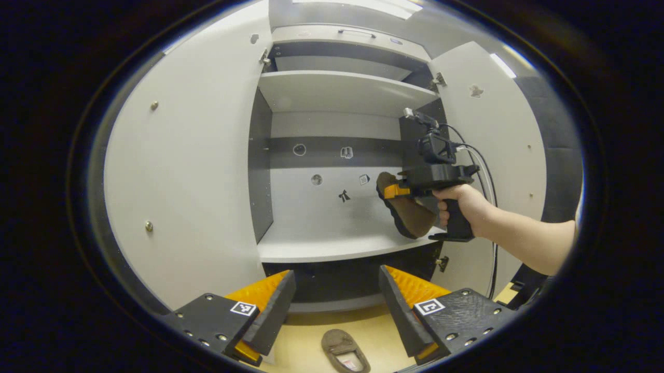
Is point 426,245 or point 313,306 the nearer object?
point 313,306

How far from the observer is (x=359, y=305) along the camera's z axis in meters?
0.35

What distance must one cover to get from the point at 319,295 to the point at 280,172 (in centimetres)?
45.4

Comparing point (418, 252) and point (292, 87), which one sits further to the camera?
point (418, 252)

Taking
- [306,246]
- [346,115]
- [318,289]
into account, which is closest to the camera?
[306,246]

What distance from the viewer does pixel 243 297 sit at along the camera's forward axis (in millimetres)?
78

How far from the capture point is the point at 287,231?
42.0 cm

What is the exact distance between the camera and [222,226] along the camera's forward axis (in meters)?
0.17

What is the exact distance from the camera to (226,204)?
0.610ft

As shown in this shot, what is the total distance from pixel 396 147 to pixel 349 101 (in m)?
0.25

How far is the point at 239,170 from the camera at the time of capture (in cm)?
23.1

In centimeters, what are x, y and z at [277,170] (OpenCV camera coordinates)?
(-17.9, -6.6, 50.9)

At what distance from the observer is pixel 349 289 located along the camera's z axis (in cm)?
42.0

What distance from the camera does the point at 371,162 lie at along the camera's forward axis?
1.814 feet

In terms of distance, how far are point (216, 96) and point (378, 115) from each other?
21.76 inches

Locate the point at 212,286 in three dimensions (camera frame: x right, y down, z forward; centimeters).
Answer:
(-13.0, 12.0, 11.0)

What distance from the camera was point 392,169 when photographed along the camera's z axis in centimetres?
56.8

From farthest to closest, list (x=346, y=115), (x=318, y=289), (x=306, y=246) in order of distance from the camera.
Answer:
(x=346, y=115) → (x=318, y=289) → (x=306, y=246)

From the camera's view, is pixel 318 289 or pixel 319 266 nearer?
pixel 318 289

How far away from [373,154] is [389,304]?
0.53 meters

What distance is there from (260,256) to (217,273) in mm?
159

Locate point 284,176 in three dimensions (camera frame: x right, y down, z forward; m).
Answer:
(-0.157, -0.042, 0.514)

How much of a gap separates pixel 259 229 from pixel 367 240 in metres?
0.26
